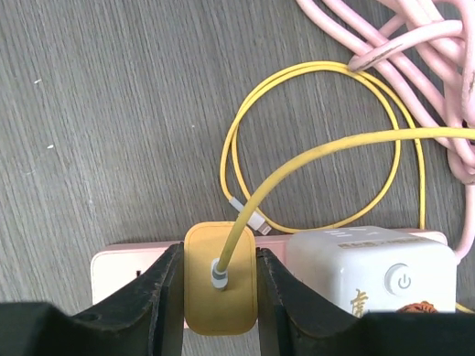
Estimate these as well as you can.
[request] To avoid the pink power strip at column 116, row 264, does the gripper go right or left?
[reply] Right
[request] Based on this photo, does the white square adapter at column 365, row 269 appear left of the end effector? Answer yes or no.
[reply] No
